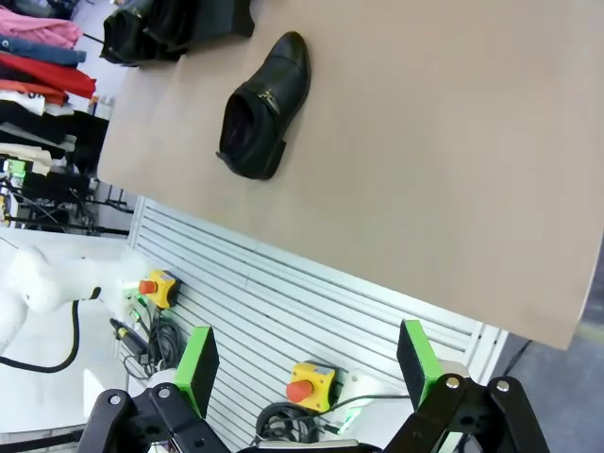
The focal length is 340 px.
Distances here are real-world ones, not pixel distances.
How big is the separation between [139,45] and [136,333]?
82.0cm

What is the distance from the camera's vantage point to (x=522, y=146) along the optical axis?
36.8 cm

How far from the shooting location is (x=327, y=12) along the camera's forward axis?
0.535 m

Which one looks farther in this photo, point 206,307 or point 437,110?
point 206,307

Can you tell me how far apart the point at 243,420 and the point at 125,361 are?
0.499m

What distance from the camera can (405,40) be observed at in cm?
45.9

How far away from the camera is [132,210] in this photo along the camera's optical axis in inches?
88.50

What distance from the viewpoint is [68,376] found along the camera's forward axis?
1726mm

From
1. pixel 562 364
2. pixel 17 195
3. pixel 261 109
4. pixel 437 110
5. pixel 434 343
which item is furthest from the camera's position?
pixel 17 195

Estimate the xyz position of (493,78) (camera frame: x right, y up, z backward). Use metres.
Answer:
(0.265, 0.214, -0.389)

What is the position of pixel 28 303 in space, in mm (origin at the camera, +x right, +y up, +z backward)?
(-632, -162, -601)

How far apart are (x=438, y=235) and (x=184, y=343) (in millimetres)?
710

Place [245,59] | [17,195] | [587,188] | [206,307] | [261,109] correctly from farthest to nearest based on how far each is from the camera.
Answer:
[17,195] > [206,307] > [245,59] > [261,109] > [587,188]

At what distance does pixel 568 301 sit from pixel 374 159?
331mm

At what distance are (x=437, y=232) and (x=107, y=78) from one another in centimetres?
364.3

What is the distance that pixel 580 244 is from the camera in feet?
1.055

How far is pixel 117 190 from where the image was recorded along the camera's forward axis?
2.442 m

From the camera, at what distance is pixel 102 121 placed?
1836 millimetres

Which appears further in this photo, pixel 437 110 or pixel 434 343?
pixel 434 343

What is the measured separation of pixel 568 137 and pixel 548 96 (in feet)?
0.203

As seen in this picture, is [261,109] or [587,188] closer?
[587,188]

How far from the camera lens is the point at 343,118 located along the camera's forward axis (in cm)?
50.6

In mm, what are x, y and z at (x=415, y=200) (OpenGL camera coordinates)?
(152, 44, -441)
